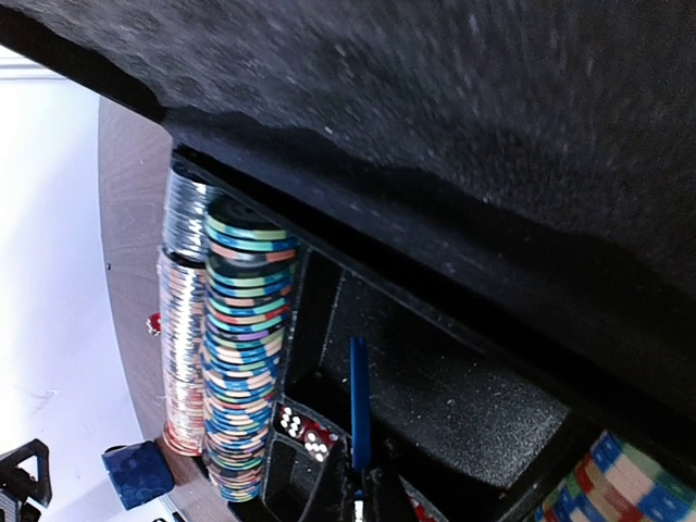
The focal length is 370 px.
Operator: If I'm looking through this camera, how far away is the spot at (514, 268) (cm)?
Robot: 6.1
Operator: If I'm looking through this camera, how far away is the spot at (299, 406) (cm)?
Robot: 14.2
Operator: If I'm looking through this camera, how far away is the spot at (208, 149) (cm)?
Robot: 12.5
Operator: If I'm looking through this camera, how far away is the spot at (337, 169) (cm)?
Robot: 8.4
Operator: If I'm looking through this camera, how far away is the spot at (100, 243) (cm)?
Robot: 46.2
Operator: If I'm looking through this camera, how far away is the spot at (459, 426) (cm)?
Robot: 11.1
